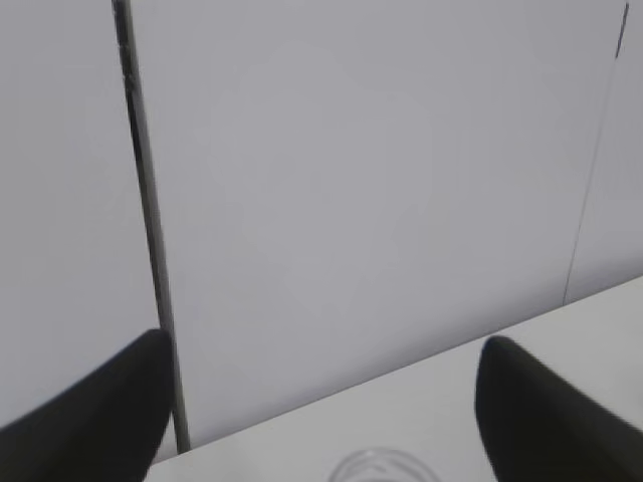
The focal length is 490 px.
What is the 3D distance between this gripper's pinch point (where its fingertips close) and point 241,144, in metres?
0.194

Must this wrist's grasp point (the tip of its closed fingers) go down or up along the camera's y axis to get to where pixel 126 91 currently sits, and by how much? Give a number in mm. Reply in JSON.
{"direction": "up", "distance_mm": 99}

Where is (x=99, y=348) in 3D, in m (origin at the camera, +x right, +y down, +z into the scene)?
(-0.133, 0.075, 0.299)

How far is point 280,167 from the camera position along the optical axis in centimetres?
30.9

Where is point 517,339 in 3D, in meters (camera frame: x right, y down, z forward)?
(0.177, 0.104, 0.450)

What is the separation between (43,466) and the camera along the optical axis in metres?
0.066

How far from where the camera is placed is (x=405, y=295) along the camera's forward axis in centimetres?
40.9

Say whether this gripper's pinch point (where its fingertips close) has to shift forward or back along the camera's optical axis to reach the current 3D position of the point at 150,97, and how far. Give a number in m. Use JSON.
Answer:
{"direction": "forward", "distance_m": 0.138}

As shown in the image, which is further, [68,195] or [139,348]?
[68,195]

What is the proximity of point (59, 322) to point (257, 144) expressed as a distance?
15.2cm

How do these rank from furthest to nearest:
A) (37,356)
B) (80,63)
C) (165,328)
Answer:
(165,328) → (37,356) → (80,63)

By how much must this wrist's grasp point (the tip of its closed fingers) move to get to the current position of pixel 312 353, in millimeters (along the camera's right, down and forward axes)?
(-9, 68, 263)

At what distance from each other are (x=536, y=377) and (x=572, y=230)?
0.439 meters

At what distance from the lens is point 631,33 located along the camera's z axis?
0.418 metres

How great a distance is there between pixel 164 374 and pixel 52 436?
3.8 centimetres

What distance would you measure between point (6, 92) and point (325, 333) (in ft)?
0.842

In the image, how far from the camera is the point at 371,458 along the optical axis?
331 mm

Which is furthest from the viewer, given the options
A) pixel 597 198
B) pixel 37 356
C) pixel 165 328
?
pixel 597 198

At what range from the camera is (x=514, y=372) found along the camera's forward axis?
3.95 inches

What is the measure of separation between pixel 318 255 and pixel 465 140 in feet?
0.466

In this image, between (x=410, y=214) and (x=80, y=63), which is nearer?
(x=80, y=63)

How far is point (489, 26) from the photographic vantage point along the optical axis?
343mm

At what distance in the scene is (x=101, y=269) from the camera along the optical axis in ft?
0.926

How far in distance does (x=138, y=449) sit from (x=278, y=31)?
23.3cm

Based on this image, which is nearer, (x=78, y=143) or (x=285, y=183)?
(x=78, y=143)

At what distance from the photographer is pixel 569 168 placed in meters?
0.447

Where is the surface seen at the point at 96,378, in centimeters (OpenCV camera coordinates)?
(-4.1, 2.8, 9.2)
